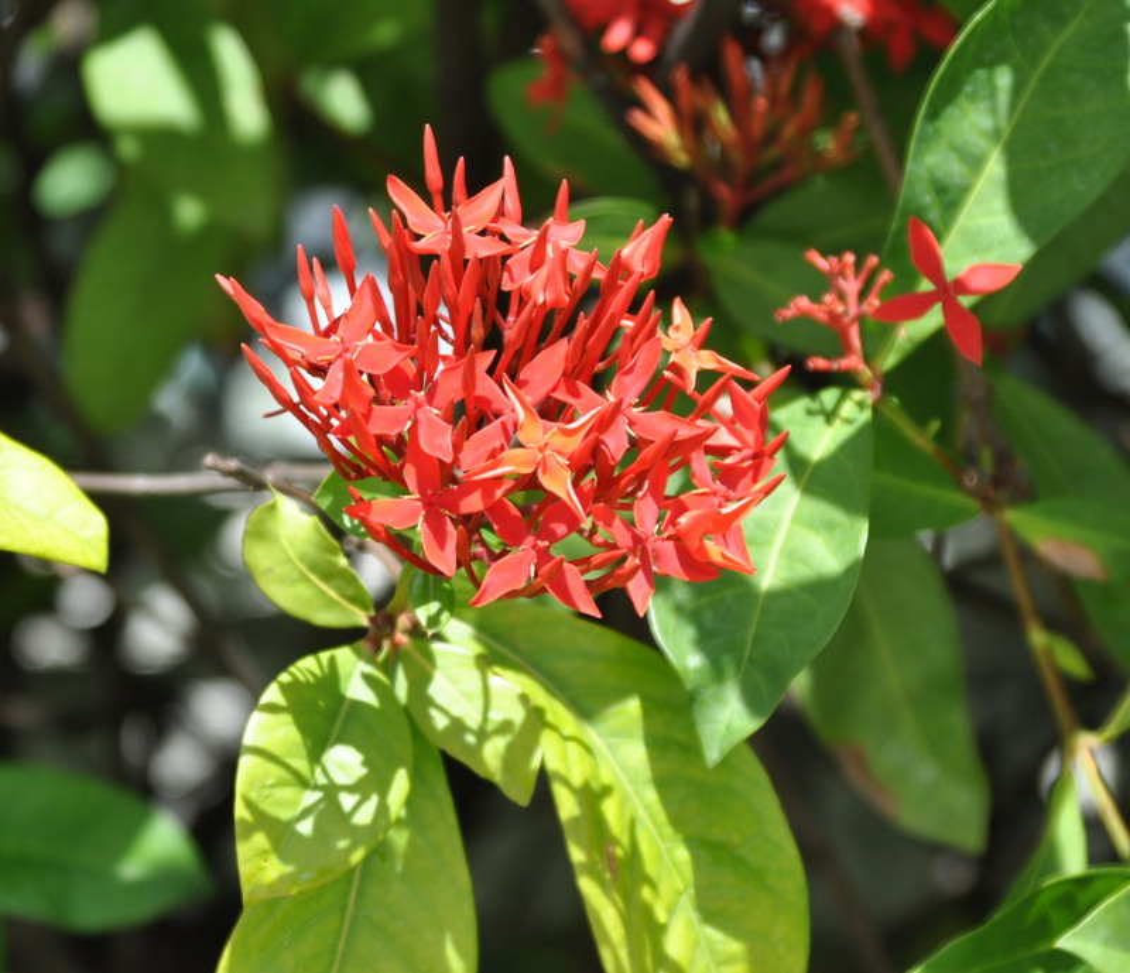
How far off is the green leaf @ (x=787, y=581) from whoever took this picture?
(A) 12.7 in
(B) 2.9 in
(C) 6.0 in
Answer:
A
